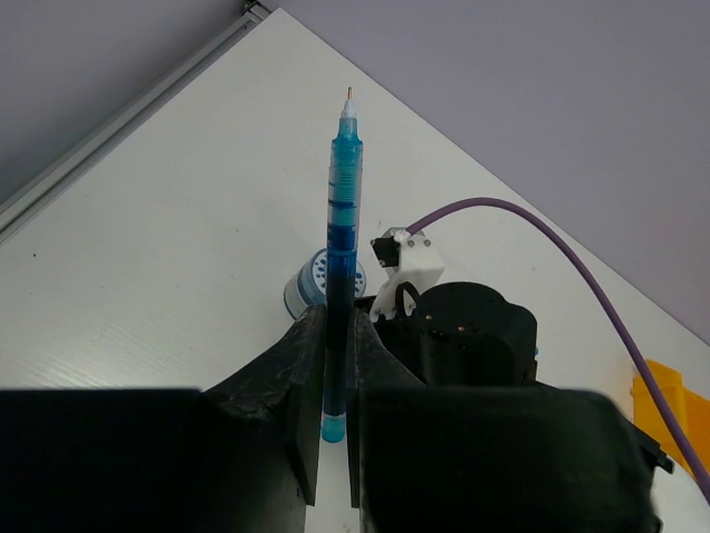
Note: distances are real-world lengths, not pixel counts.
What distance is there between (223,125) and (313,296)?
0.258m

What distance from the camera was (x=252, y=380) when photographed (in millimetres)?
84

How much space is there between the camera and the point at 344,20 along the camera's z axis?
26.57 inches

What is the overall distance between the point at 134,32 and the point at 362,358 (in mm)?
515

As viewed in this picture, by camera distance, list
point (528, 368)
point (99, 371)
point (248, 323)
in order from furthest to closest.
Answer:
point (248, 323), point (99, 371), point (528, 368)

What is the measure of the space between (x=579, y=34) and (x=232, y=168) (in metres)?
0.490

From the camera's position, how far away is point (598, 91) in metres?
0.625

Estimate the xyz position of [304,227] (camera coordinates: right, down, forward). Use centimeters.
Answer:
(-6.1, -4.7, 53.0)

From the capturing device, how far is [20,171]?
1.325ft

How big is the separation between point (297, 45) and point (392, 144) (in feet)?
0.692

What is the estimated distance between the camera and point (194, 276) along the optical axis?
438 mm

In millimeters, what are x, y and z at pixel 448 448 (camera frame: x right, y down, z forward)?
(7, 13, 31)

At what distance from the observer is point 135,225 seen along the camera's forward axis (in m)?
0.430

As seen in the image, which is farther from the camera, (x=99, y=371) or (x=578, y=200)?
(x=578, y=200)

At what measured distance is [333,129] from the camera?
0.630 meters

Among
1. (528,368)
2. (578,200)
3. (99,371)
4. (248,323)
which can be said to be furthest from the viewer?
(578,200)

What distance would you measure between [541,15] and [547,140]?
0.625ft

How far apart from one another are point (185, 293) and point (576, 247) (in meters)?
0.705

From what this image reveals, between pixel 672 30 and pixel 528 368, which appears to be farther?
pixel 672 30

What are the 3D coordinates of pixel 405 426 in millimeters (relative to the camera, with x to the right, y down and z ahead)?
(4, 12, 32)

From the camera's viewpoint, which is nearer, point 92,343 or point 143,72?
point 92,343

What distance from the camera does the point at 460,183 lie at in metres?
0.722

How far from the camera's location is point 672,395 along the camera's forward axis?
0.646 m
